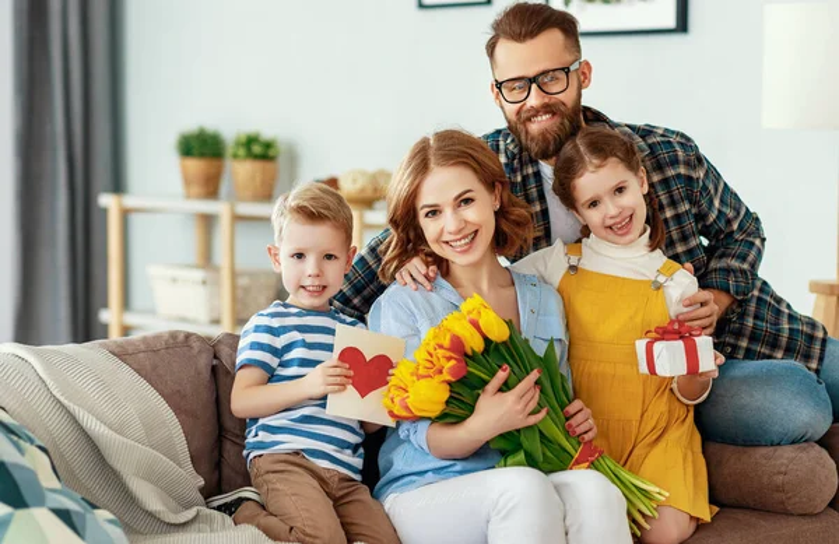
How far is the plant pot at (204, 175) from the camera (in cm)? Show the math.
Edges: (179, 164), (224, 164)
Actual size ≈ 18.8 cm
Size in pixels = 224 − 179 = 45 px
Focal length ≈ 1140 px
Distance = focal length × actual size ÷ size in pixels = 1140 × 18.8 ÷ 45 = 476.3 cm
